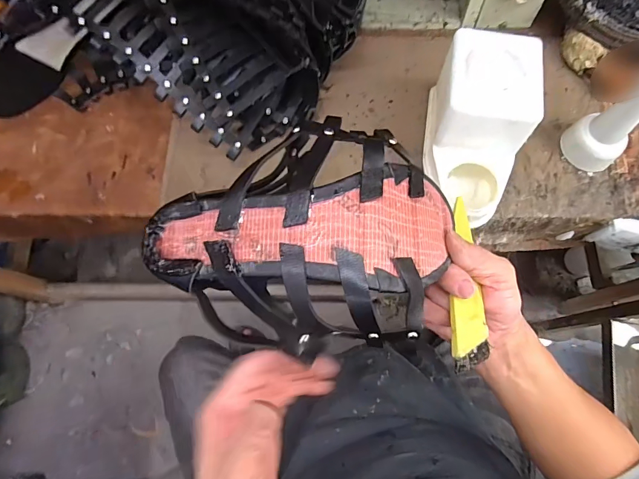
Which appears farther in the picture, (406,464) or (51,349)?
(51,349)

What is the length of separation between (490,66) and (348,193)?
11.31 inches

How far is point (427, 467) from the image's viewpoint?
0.367 meters

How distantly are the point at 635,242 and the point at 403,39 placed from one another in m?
0.430

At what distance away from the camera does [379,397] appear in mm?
543

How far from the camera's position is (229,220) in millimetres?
250

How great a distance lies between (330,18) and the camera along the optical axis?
1.499 ft

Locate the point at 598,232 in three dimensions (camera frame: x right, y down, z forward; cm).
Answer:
(38.0, -0.9, 49.5)

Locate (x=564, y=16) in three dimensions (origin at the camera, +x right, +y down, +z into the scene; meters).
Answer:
(0.345, -0.313, 0.515)

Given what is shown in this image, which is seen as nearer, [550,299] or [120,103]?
[120,103]

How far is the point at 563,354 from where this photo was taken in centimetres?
92.2

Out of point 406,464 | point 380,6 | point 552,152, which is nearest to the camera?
point 406,464

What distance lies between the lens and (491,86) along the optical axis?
0.395 metres

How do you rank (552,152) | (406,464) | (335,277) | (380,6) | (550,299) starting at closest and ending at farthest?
1. (335,277)
2. (406,464)
3. (552,152)
4. (380,6)
5. (550,299)

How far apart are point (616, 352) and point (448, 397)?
343 millimetres

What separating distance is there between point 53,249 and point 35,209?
2.728ft

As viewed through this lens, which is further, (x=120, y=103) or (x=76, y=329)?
(x=76, y=329)

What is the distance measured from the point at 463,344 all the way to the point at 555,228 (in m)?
0.344

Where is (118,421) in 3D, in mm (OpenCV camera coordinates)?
(-530, 487, 1092)

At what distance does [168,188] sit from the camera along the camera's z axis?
1.647ft

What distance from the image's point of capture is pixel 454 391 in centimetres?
54.6

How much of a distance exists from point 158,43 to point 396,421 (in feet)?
1.750

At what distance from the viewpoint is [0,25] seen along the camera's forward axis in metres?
0.440
